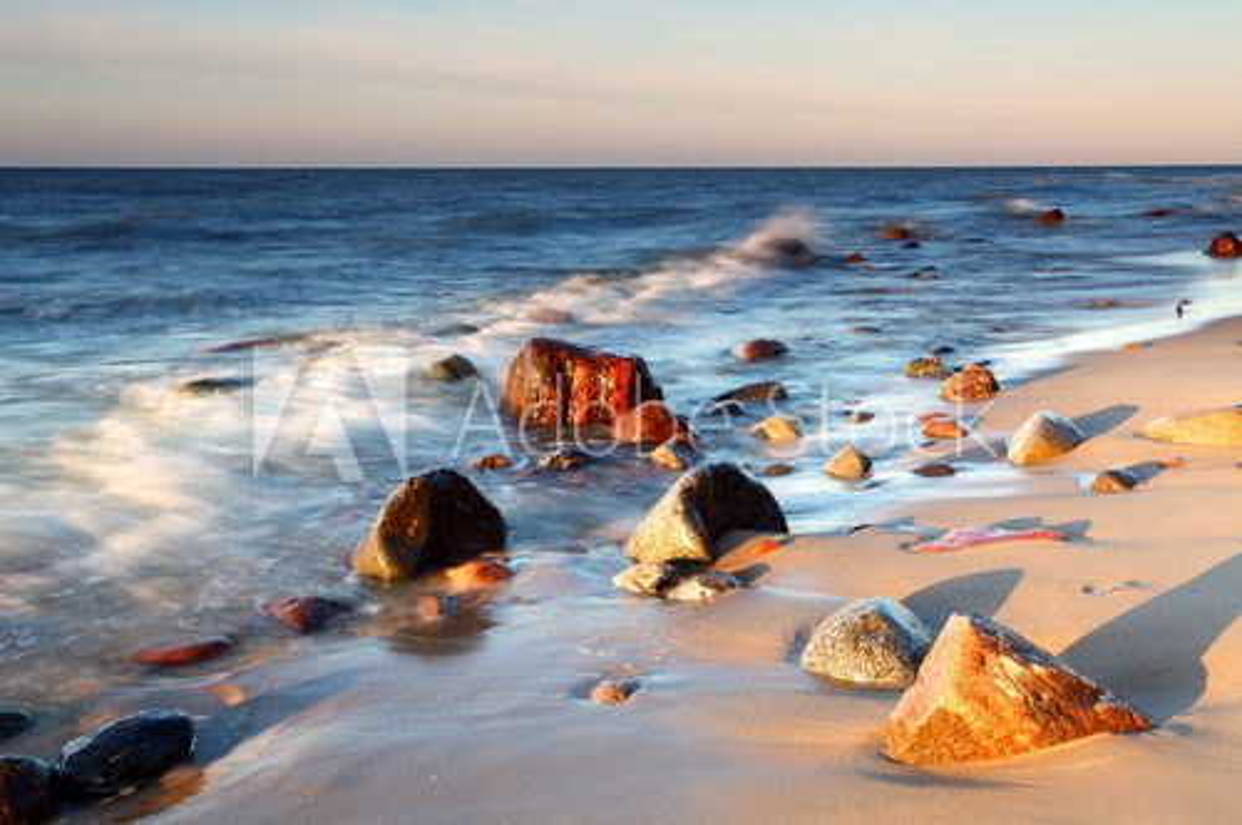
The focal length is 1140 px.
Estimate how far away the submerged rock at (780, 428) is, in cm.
761.7
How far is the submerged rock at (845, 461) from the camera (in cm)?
635.9
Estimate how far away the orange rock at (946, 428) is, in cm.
719.3
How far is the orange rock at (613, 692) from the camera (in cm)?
343.6
